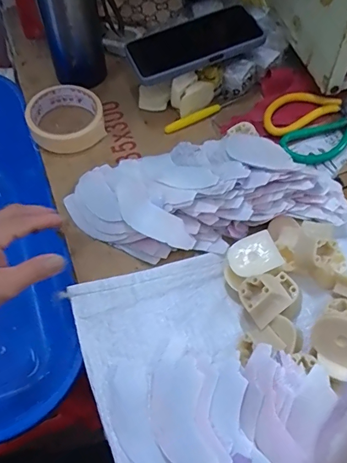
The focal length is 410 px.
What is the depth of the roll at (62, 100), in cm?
51.0
